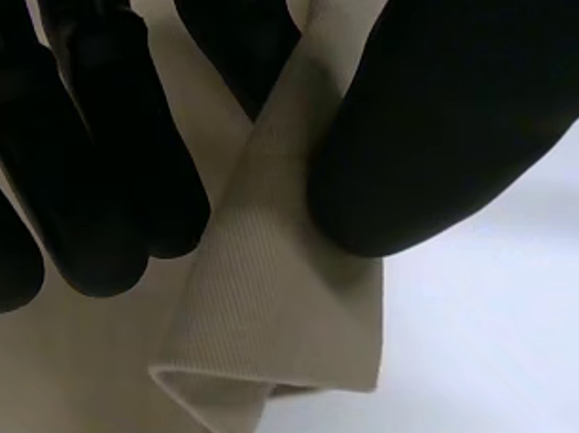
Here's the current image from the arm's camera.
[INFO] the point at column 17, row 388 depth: 24.4 centimetres
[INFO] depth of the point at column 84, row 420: 24.0 centimetres
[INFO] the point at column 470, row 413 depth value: 24.5 centimetres
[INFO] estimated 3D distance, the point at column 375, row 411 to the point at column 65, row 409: 10.4 centimetres
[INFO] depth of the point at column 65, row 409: 24.1 centimetres
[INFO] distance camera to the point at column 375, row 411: 24.5 centimetres
